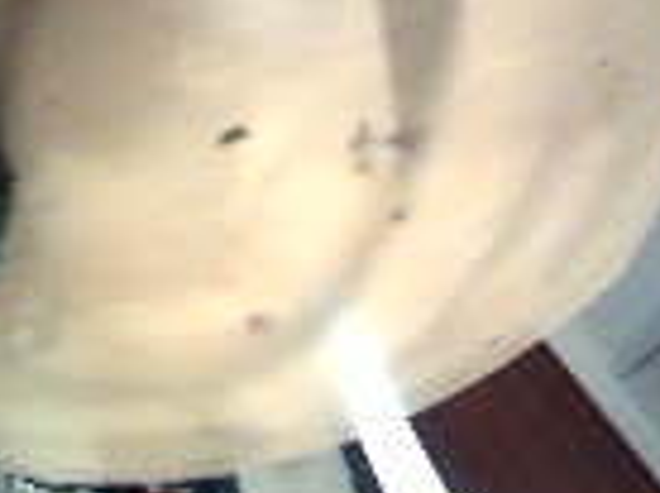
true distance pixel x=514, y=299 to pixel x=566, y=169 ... 3.0 in
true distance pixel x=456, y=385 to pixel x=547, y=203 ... 6.6 in
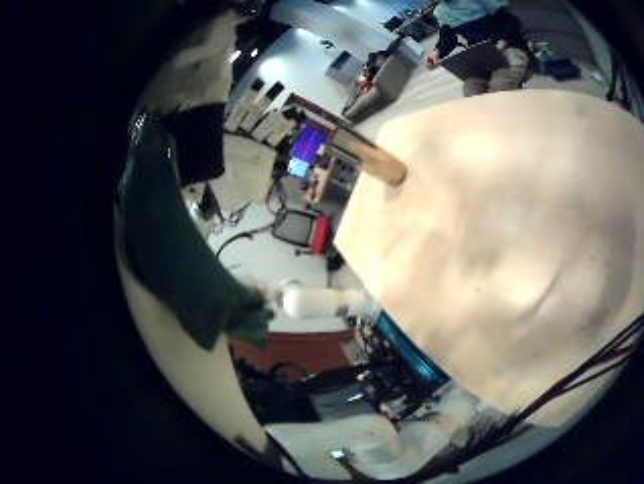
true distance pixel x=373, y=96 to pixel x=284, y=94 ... 86.9 in
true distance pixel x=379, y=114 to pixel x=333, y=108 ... 60.1 in
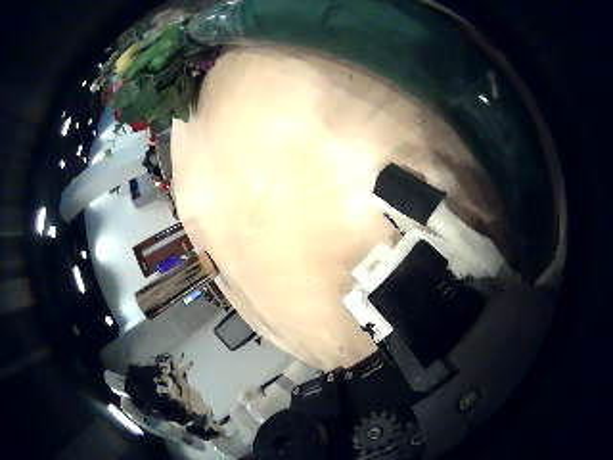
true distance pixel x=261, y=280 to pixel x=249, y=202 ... 4.9 in
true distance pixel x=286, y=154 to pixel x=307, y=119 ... 1.0 in
